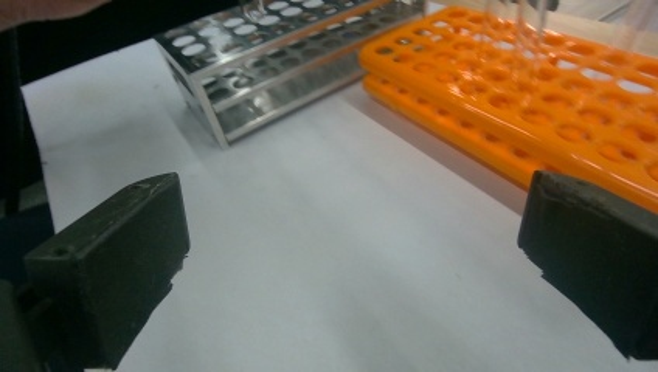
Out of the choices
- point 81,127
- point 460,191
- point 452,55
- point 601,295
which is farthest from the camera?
point 81,127

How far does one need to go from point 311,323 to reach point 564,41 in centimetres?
27.4

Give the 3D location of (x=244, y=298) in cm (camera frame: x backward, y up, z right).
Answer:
(-19.7, -6.6, -4.9)

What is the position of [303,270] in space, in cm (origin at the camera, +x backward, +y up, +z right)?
(-20.5, -5.2, -1.5)

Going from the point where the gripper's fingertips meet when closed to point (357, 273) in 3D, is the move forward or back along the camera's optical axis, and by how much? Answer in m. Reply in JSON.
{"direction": "forward", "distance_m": 0.087}

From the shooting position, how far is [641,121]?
0.613ft

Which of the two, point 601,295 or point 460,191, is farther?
point 460,191

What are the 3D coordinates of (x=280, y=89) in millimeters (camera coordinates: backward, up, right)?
(-300, 86, -43)

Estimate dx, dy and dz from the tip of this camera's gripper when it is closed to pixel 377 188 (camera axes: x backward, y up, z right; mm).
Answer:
(-131, 5, 27)

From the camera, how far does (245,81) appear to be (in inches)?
11.17

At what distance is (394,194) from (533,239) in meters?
0.157

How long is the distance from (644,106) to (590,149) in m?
0.054

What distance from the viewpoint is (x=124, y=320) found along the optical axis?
0.064 m

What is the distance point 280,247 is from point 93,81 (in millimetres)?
372

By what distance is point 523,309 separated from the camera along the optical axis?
174 millimetres

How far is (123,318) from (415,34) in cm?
30.1

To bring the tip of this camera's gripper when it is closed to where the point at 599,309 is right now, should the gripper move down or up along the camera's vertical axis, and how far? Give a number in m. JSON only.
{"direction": "down", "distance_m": 0.018}

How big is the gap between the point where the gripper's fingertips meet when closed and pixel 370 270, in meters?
0.099

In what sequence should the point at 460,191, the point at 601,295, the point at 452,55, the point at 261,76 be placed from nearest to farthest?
the point at 601,295 < the point at 460,191 < the point at 452,55 < the point at 261,76

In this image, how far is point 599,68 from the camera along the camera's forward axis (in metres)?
0.226

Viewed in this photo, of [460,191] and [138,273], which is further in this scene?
[460,191]

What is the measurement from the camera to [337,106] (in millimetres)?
320

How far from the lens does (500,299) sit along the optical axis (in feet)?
0.586

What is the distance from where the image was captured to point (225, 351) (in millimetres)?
177

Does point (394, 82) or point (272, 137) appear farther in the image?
point (272, 137)

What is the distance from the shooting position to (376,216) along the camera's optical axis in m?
0.227

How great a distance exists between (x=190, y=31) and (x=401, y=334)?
0.291 metres
